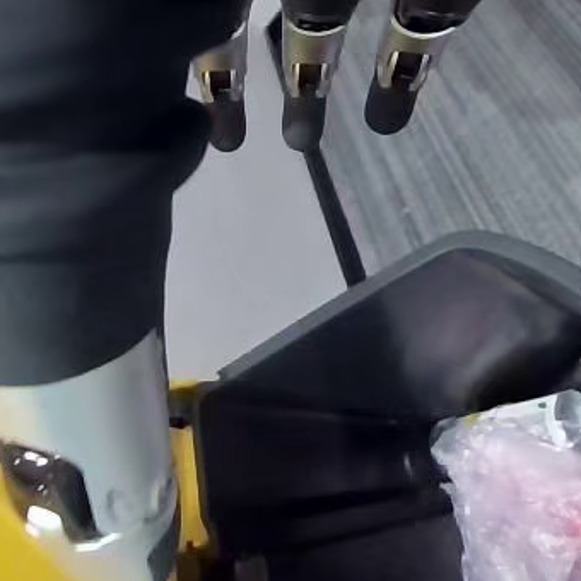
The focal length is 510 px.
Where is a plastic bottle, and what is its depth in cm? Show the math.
Position in the image: (564, 417)
Endpoints: (561, 446), (570, 391)
Apparent size = sqrt((570 - 561)**2 + (446 - 391)**2) = 56 px
Physical size ~ 4.4 cm
Depth = focal length * physical size / apparent size = 510 * 4.4 / 56 = 40.1 cm
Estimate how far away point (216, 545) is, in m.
0.33
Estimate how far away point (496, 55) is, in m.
0.71
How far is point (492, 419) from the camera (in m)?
0.45
